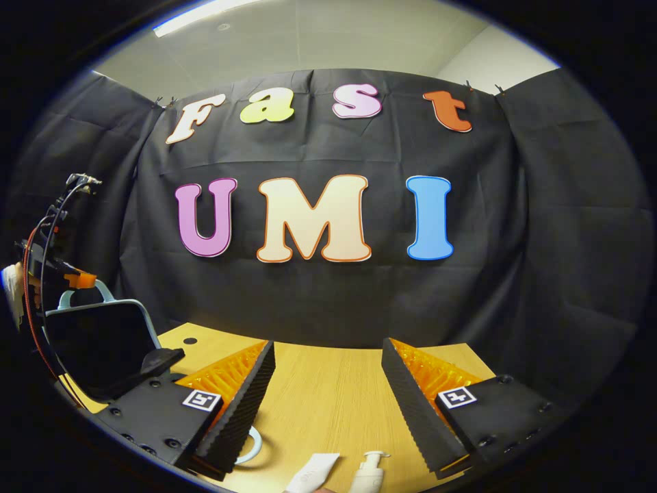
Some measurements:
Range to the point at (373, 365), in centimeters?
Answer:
54.9 centimeters
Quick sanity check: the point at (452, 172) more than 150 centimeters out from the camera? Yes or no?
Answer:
no
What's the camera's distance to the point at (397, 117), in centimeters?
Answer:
69.3 centimeters
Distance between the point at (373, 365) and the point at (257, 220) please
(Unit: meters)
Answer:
0.643 meters
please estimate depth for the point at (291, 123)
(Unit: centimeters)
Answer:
72.7 centimeters
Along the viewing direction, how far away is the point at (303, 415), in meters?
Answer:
0.336 meters
